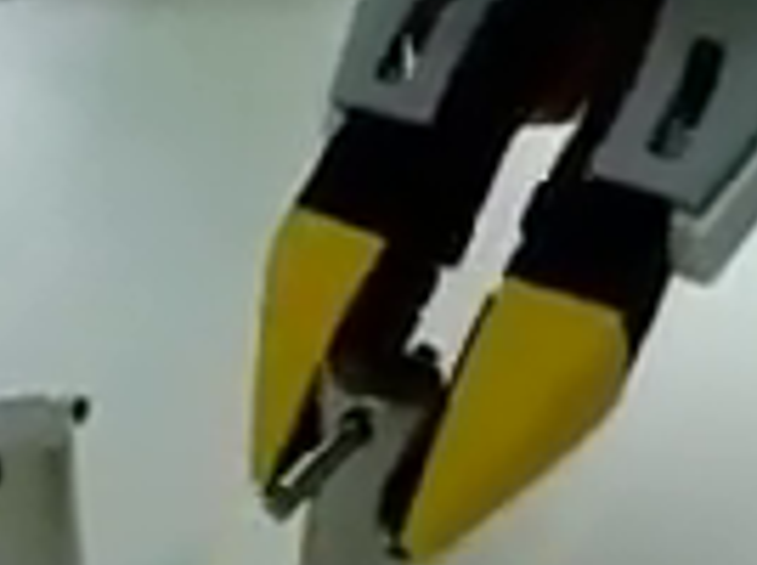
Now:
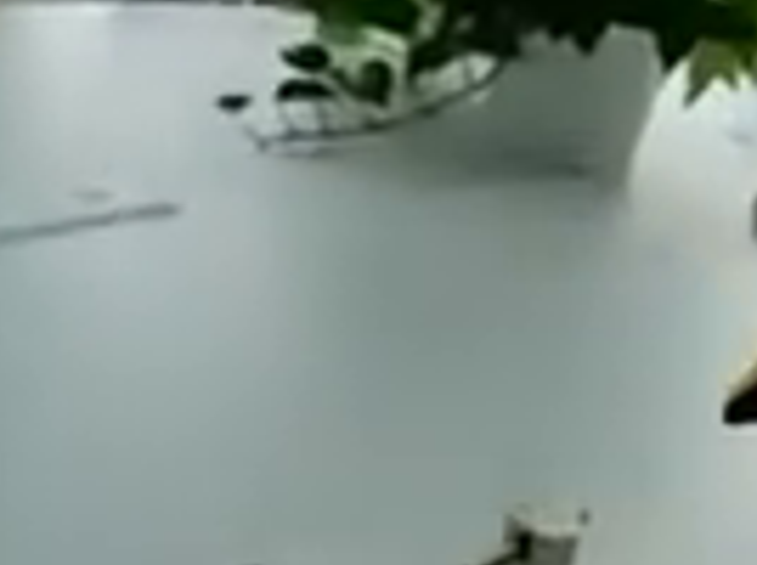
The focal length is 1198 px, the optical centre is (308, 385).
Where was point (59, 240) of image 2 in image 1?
out of view
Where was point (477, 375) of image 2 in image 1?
[205, 168]
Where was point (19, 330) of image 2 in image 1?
out of view
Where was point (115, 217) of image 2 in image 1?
out of view
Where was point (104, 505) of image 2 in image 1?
out of view
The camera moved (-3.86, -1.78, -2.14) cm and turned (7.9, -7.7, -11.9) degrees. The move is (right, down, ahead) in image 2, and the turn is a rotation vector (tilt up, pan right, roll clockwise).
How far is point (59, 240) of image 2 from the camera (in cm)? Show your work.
In image 1: out of view, so can't triangulate
Depth ~ 59.6 cm
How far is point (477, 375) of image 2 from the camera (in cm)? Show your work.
In image 1: (205, 168)
Lens distortion: small
Without the rotation = (205, 168) rotated by (-7.9, 7.7, 11.9) degrees = (395, 335)
Shift in x = 395 - 477 = -82 px
Pixels from centre = 395 - 308 = 87 px
Depth = (focal length * move right - pixels from centre * move ahead) / shift = (1198 * (-3.86) - 87 * (-2.14)) / (-82) = (-4624.28 - (-186.18)) / (-82) = -4438.1 / (-82) = 54.1 cm
